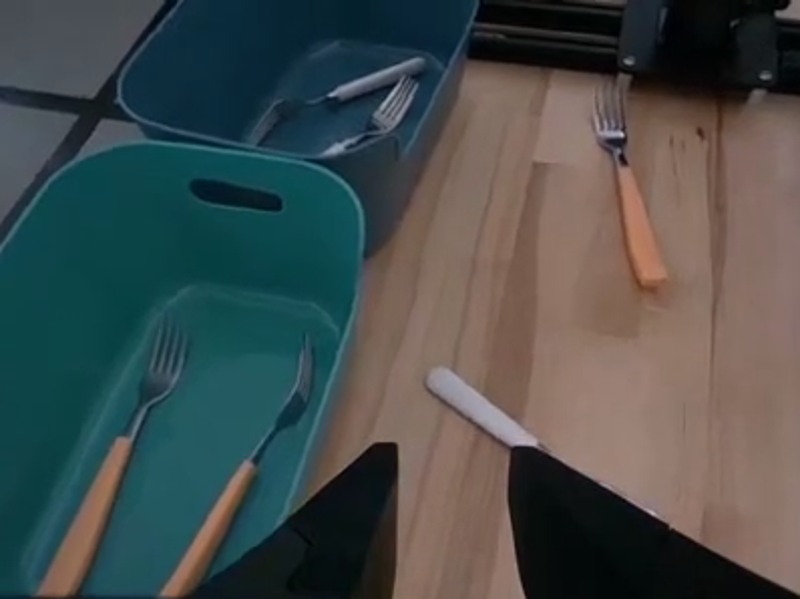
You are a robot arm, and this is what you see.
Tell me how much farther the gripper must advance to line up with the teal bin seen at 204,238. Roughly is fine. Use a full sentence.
The along-axis distance from the fingertips to the teal bin seen at 204,238 works out to 33 centimetres.

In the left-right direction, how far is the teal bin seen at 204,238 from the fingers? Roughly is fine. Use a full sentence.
The lateral move that lines the hand up with the teal bin seen at 204,238 is 14 centimetres left.

